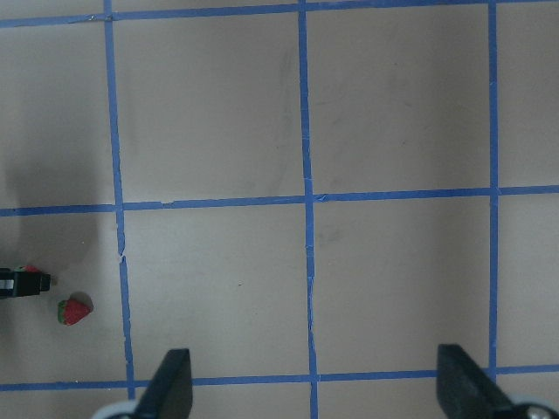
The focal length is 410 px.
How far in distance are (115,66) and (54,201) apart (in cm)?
19.0

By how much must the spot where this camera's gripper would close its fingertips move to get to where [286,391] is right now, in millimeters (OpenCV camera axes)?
(-4, 185, 383)

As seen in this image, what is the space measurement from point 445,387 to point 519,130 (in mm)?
478

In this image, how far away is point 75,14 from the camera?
0.504 metres

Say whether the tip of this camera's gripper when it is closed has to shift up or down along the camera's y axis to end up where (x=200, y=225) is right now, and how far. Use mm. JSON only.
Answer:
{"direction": "up", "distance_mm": 39}

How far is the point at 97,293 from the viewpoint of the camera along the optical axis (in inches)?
20.98

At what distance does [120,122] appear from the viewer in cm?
51.5

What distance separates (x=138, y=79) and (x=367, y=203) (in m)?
0.330

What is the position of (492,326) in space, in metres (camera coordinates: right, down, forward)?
(0.280, 0.154, 0.535)

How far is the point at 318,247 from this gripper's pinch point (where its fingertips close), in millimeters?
369

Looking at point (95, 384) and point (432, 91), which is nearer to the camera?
point (432, 91)

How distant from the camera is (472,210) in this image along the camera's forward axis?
1.714 ft

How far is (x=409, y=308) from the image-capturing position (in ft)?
1.751

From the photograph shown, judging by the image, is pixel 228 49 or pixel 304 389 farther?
pixel 304 389

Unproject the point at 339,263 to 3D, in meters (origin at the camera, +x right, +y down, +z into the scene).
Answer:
(0.076, 0.068, 0.529)

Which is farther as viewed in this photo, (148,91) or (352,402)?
(352,402)

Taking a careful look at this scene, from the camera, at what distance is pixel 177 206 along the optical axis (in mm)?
523

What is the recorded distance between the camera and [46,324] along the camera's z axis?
0.536 m

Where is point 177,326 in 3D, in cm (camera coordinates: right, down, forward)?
(-13.6, 15.3, 53.7)

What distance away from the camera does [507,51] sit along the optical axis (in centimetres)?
50.5

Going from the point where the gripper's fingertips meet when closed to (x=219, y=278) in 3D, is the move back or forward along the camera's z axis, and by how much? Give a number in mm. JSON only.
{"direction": "forward", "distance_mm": 371}

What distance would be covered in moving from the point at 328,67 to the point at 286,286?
28.5 centimetres

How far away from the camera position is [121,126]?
1.691 feet

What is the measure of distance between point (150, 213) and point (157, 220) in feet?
0.042

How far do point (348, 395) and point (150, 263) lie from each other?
0.318 meters
